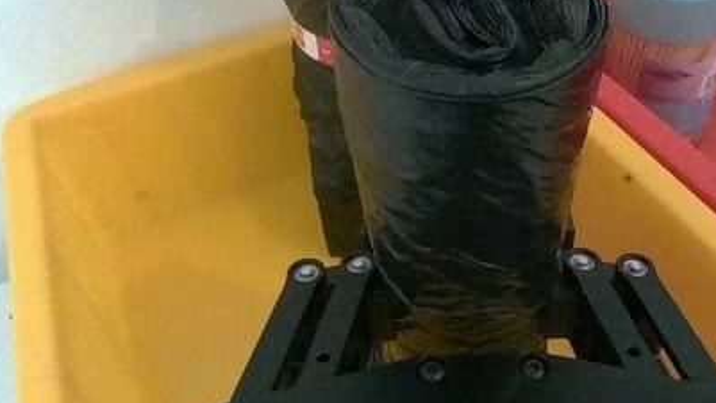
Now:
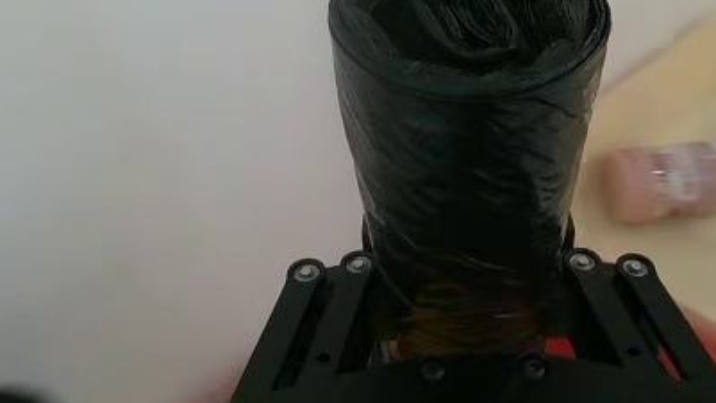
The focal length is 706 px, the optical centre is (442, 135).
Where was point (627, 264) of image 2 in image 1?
on the gripper
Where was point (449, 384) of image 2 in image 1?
on the gripper
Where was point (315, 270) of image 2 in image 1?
on the gripper
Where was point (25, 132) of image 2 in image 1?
out of view
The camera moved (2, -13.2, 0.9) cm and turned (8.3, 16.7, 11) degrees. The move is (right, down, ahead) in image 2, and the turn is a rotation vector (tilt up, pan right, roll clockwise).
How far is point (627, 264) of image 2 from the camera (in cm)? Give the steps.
Same point in image 1: it moves with the camera, so can't triangulate
Depth ≈ 15.2 cm
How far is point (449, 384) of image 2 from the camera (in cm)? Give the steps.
Same point in image 1: it moves with the camera, so can't triangulate
Depth ≈ 11.4 cm
